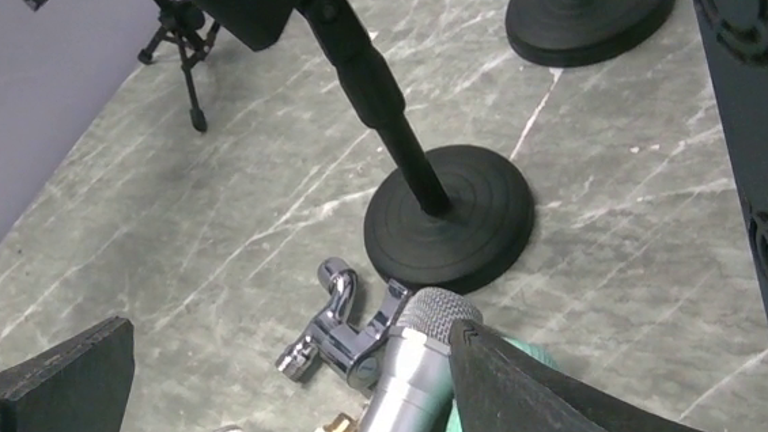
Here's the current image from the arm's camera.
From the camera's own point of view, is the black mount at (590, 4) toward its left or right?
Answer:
right
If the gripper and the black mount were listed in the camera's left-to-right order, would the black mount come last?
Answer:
yes
